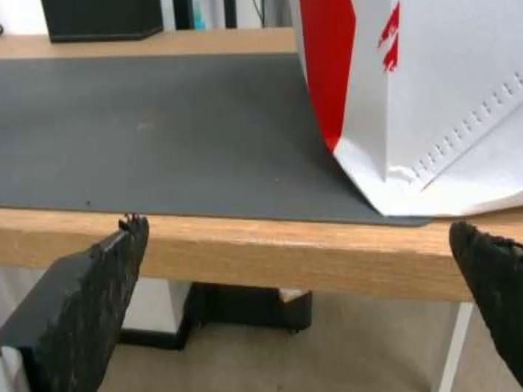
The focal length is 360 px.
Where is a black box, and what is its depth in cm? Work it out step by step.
Location: (88, 4)
Edge pixels: (44, 9), (160, 2)
Apparent span = √((160 − 44)² + (9 − 2)²) = 116 px
Actual span ≈ 23.1 cm
Distance = focal length × actual span ÷ apparent span = 360 × 23.1 ÷ 116 = 71.7 cm
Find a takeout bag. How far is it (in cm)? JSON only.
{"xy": [463, 84], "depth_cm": 19.7}
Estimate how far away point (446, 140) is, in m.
0.21
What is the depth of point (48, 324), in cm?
7.7
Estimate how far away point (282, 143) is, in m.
0.29
